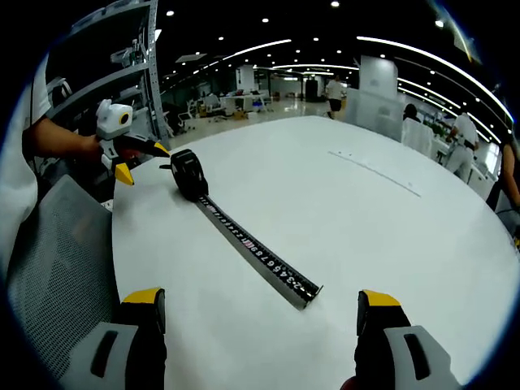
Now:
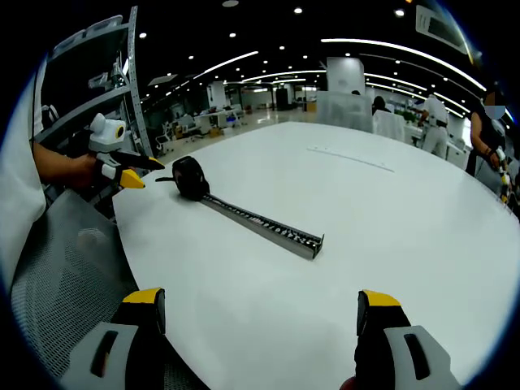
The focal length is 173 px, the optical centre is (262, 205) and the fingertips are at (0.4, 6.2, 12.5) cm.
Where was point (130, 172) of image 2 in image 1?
[122, 167]
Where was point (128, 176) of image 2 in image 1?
[120, 171]
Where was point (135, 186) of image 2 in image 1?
[125, 182]
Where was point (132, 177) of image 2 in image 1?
[123, 173]
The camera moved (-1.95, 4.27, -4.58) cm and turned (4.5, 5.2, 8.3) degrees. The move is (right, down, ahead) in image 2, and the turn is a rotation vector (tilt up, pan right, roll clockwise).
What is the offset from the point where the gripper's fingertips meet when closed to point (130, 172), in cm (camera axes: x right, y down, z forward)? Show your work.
Match in image 1: (122, 167)
Lens distortion: too large to triangulate
Estimated depth ≈ 22.0 cm
Right of the camera ≈ -21.8 cm
Down from the camera ≈ -5.4 cm
Offset = (right, down, depth) - fingertips = (-21.8, -5.4, 22.0) - (0.4, 6.2, 12.5) = (-22.2, -11.6, 9.5) cm
Between the fingers? no
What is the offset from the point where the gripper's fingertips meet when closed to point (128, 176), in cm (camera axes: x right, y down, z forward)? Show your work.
Match in image 1: (120, 171)
Lens distortion: too large to triangulate
Estimated depth ≈ 21.7 cm
Right of the camera ≈ -21.8 cm
Down from the camera ≈ -4.7 cm
Offset = (right, down, depth) - fingertips = (-21.8, -4.7, 21.7) - (0.4, 6.2, 12.5) = (-22.2, -10.9, 9.2) cm
Between the fingers? no
